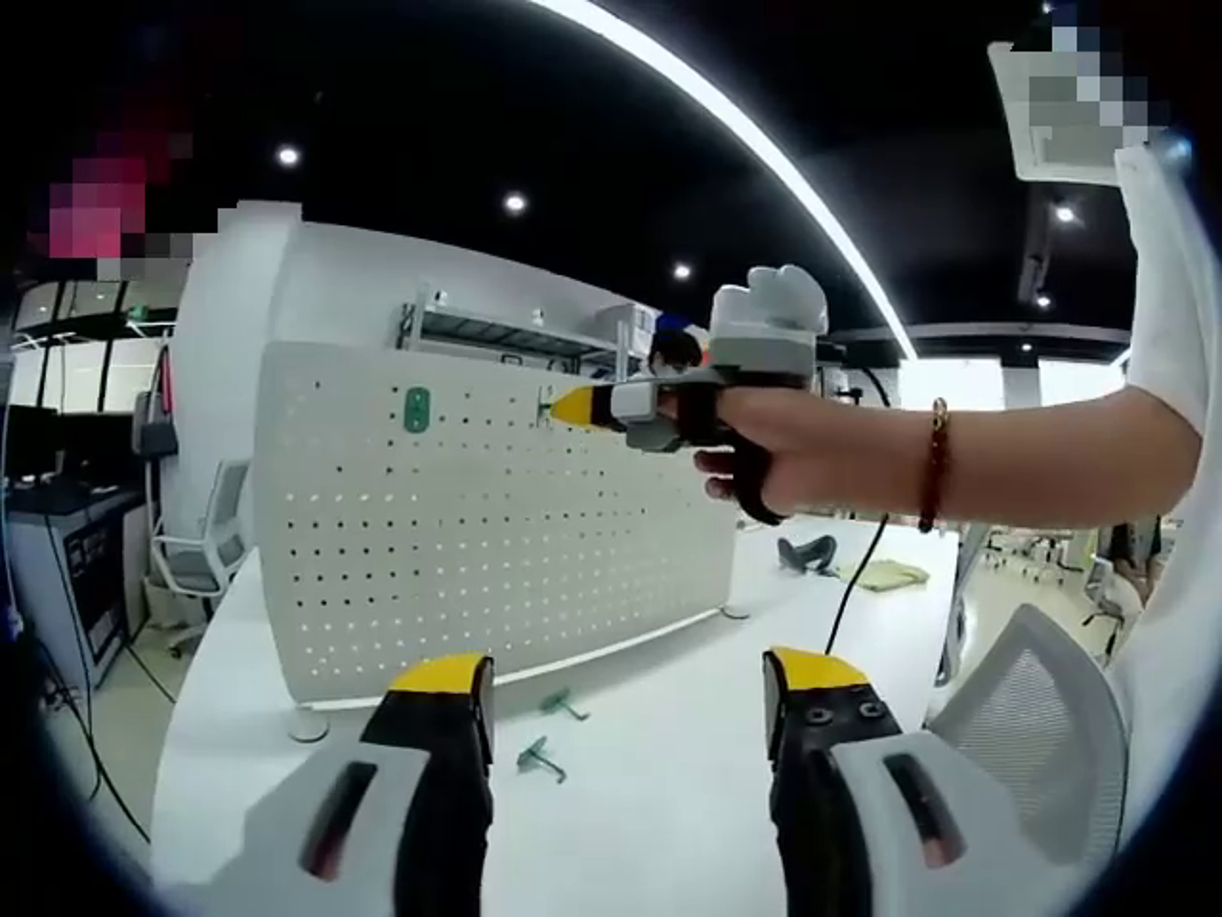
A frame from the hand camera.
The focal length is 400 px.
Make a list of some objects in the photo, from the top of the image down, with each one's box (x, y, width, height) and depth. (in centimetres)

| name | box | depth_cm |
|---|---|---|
| white pegboard | [254, 342, 481, 361] | 35.7 |
| beaded bracelet | [918, 397, 31, 136] | 14.4 |
| black object | [777, 535, 59, 40] | 99.7 |
| yellow cloth | [836, 560, 94, 32] | 84.7 |
| green hook | [517, 736, 50, 47] | 29.4 |

